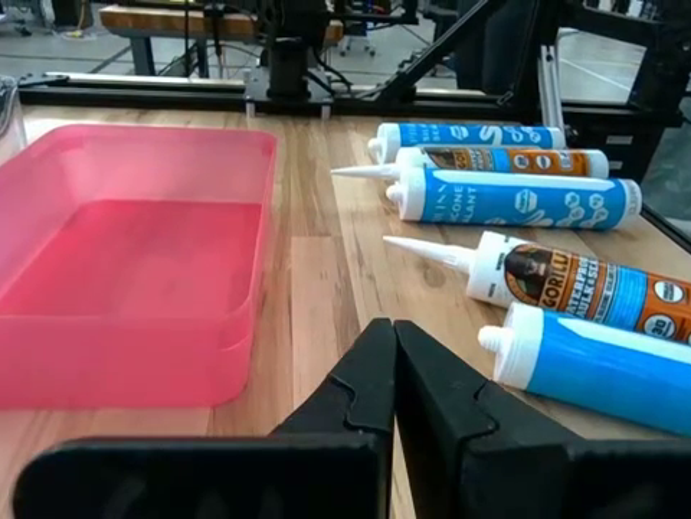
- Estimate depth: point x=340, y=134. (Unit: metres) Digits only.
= 0.620
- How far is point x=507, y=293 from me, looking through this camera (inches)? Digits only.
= 12.5
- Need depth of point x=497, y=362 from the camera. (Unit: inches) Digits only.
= 11.1
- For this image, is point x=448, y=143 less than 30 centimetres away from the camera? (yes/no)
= no
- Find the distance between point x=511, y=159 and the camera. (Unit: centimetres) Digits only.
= 46.6
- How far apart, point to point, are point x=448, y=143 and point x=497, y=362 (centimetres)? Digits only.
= 30.9
